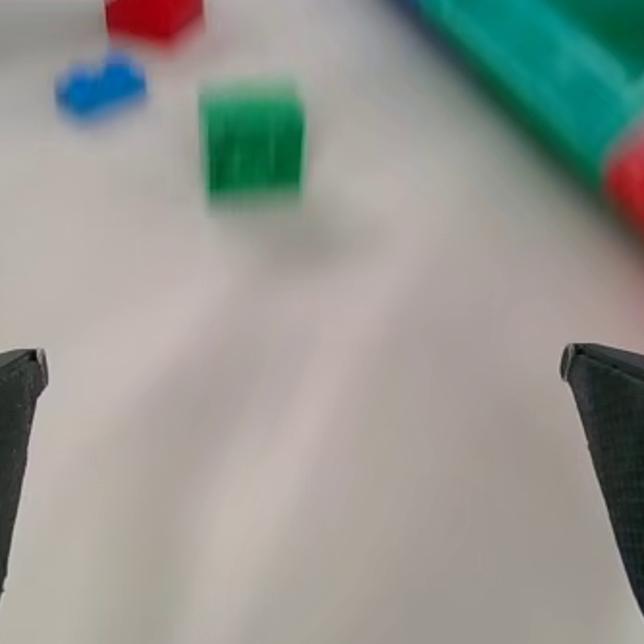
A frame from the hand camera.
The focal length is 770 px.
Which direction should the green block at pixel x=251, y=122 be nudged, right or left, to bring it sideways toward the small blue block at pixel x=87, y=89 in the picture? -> Left
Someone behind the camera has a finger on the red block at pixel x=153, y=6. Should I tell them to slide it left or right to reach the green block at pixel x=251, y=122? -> Right
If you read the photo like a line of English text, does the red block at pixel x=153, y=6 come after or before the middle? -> Before
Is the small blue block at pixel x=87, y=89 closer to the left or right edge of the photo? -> Left
